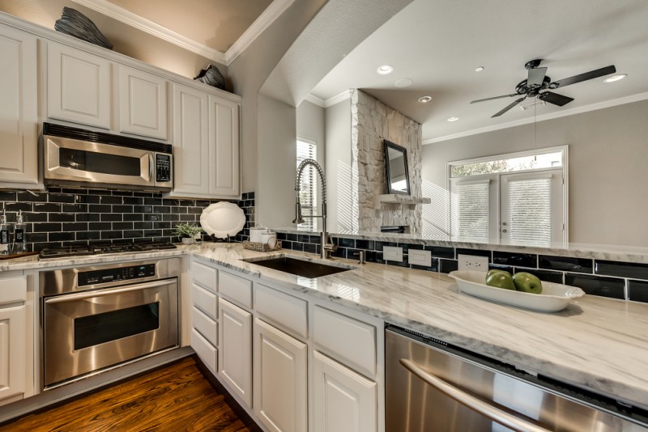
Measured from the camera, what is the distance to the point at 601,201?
4.08 m

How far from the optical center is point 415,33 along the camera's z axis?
248 cm

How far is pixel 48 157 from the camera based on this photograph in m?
1.73

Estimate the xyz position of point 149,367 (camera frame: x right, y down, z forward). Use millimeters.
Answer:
(-1307, 1137, 2006)

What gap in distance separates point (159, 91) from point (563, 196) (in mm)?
5758

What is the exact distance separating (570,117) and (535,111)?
0.58 m

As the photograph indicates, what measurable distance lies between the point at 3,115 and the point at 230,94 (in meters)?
1.56

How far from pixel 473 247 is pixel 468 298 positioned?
0.97 feet

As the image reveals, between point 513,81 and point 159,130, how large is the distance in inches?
161

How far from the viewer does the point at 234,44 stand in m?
2.71

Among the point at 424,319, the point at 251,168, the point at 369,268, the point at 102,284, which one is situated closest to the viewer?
the point at 424,319

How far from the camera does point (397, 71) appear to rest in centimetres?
315

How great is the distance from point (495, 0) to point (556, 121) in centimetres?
353

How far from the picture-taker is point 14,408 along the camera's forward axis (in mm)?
1555

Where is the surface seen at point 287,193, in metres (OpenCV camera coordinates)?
(-0.36, -0.22, 2.69)

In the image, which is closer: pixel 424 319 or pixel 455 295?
pixel 424 319

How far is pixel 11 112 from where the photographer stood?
66.3 inches

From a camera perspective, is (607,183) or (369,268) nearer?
(369,268)

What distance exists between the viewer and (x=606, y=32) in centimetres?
250

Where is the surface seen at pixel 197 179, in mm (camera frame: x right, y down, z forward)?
(-1167, -339, 2467)

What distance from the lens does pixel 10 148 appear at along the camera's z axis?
1.68m

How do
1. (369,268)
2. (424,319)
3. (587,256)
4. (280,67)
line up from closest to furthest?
(424,319) → (587,256) → (369,268) → (280,67)
